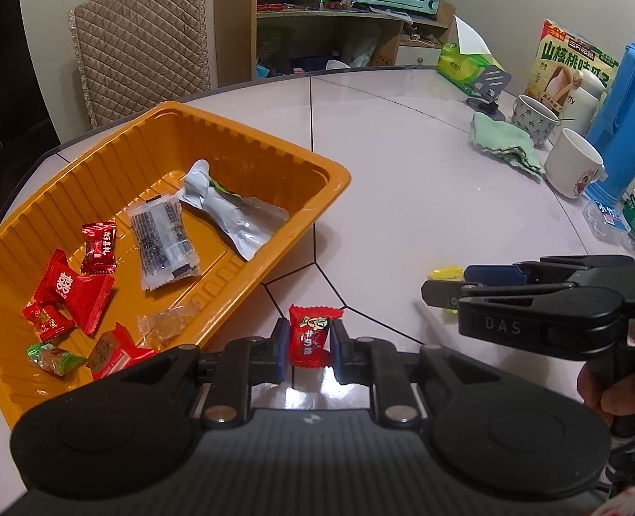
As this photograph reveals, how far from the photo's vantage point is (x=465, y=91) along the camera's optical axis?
0.524 meters

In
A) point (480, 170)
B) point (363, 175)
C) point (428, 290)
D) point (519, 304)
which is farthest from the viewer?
point (480, 170)

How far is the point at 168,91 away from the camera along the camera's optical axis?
2.660ft

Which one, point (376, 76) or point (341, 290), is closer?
point (341, 290)

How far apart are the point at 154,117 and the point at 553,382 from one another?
444 mm

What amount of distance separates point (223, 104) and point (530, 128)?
50.7 cm

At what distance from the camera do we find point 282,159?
22.3 centimetres

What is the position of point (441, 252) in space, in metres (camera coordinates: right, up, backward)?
(0.112, 0.005, -0.263)

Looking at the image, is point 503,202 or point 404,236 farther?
point 503,202

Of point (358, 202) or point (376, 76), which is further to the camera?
point (376, 76)

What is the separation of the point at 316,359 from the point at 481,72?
58.9 centimetres

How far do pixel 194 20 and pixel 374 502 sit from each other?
3.513 ft

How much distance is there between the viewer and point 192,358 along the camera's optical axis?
0.278ft

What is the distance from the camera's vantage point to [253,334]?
0.671 ft

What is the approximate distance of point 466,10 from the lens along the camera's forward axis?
0.846 meters

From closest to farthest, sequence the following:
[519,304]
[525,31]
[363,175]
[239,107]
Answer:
[519,304] → [363,175] → [239,107] → [525,31]

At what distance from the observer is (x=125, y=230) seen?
9.44 inches

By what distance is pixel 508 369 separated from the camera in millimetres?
201

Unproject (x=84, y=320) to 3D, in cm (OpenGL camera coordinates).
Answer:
(-17.0, -4.7, -17.4)

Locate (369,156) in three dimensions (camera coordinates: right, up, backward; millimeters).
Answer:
(60, 115, -335)

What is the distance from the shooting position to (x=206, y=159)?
263 mm

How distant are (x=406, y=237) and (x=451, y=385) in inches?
8.38

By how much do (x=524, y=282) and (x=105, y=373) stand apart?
0.272 m
